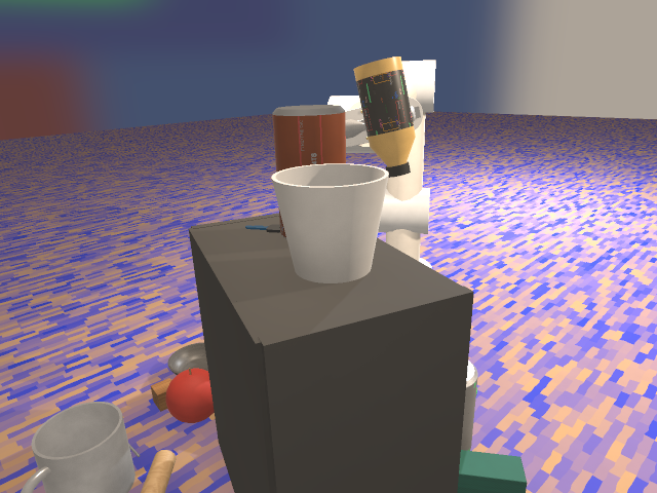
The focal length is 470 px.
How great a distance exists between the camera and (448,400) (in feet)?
1.17

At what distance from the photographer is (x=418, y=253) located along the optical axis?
1009 millimetres

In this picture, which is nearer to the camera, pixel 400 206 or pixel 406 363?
pixel 406 363

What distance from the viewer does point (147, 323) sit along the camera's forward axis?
89.8 cm

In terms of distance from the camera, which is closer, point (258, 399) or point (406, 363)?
point (258, 399)

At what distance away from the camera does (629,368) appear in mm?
717

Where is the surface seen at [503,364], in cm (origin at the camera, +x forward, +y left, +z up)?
(73.7, -27.5, -18.5)

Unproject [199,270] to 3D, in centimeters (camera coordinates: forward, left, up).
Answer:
(47.1, 12.9, -2.4)

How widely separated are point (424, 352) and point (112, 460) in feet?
1.23

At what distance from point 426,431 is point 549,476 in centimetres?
27.4

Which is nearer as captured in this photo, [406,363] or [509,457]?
[406,363]

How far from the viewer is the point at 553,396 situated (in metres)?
0.66

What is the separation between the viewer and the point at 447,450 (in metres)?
0.38

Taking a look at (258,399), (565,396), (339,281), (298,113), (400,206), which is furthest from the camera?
(400,206)

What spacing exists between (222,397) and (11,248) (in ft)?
3.87

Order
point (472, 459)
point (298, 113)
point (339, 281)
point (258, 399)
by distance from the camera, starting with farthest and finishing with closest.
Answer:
point (472, 459) → point (298, 113) → point (339, 281) → point (258, 399)

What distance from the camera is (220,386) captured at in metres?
0.48

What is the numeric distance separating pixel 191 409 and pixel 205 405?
1.8 centimetres

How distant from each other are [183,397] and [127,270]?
64.4 centimetres

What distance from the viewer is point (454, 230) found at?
136.0cm

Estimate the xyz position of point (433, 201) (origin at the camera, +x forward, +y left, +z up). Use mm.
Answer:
(1668, -375, 159)

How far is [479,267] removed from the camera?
1.10 meters

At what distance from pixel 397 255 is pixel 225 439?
291 mm
